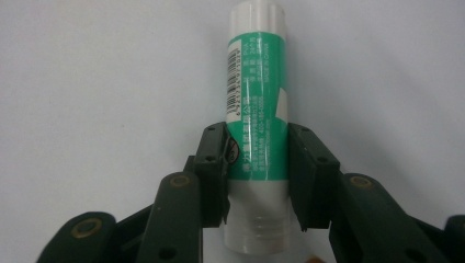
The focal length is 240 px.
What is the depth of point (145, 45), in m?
0.119
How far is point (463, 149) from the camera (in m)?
0.112
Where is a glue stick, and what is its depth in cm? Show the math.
Location: (257, 221)
Edges: (228, 127), (286, 127)
Size in the image = 286 - 228 = 58 px
Physical size ≈ 2.2 cm
Depth = focal length · physical size / size in the image = 240 · 2.2 / 58 = 9.1 cm
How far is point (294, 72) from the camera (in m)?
0.117
